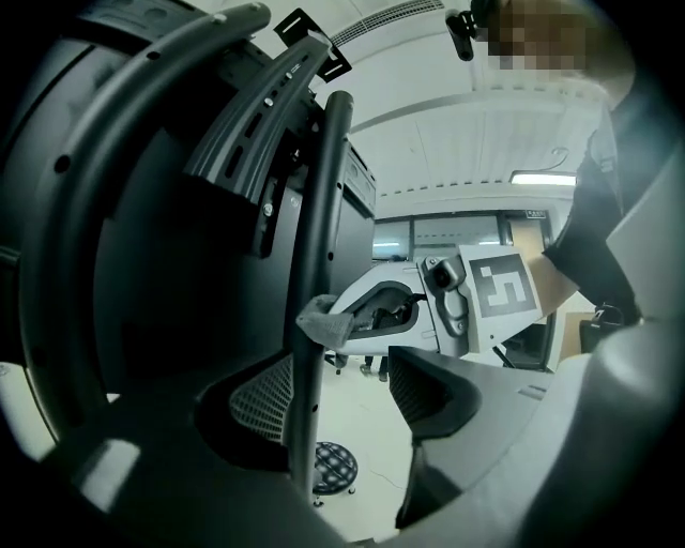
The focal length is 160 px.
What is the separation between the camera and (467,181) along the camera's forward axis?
2.026 metres

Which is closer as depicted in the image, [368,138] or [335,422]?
[335,422]

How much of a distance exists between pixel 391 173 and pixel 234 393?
113.56 inches

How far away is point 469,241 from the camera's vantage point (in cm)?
251.9

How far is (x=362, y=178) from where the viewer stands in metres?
0.353

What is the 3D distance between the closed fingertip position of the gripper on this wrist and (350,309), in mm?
41

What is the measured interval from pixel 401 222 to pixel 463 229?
125.3cm

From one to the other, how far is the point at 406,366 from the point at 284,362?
64 mm

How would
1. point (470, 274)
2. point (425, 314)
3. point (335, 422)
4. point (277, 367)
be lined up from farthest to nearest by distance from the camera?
point (335, 422) → point (425, 314) → point (470, 274) → point (277, 367)

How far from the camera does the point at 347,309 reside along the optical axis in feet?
0.478

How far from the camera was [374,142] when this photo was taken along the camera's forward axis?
169.6 centimetres

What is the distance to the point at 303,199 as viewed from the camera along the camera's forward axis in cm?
18.5

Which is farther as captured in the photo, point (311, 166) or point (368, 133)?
point (368, 133)

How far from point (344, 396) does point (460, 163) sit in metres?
3.313

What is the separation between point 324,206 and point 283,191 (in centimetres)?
10.3

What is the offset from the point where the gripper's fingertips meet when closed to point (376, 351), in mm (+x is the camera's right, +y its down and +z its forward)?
(22, 17, 22)

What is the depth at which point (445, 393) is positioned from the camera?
3.9 cm

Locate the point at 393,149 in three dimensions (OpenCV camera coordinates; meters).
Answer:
(0.671, -1.598, 1.762)

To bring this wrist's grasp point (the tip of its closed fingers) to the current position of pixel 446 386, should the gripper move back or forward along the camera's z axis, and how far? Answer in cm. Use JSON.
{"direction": "back", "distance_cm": 7.1}

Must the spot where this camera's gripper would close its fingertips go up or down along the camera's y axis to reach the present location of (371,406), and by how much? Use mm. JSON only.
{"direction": "down", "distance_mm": 1302}

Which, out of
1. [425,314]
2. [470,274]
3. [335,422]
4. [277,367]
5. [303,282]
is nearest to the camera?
[277,367]

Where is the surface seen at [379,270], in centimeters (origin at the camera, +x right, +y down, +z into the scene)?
(3.9, -0.1, 16.3)

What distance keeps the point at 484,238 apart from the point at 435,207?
1.087 meters

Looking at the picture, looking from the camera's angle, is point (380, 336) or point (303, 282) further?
point (303, 282)

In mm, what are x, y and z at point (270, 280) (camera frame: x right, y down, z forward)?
(-106, 14, 228)

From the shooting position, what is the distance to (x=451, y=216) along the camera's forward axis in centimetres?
269.7

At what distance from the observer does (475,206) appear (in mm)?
2245
